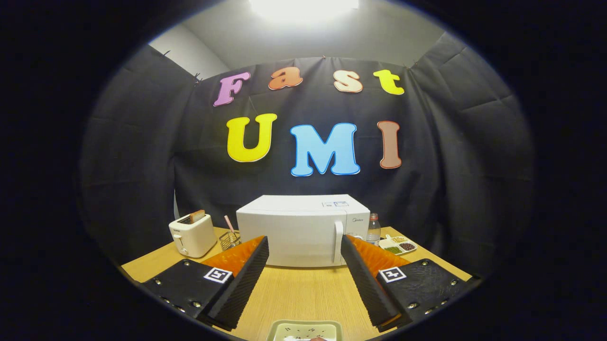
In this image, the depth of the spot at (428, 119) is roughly 68.3 cm.
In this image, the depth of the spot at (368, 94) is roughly 75.4 cm.
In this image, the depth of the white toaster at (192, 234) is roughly 39.9 cm.
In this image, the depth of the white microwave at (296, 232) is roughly 41.4 cm.
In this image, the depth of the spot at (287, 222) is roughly 41.3 cm.
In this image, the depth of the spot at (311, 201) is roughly 56.0 cm.
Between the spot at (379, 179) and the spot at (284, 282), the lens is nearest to the spot at (284, 282).
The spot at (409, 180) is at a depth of 73.1 cm.
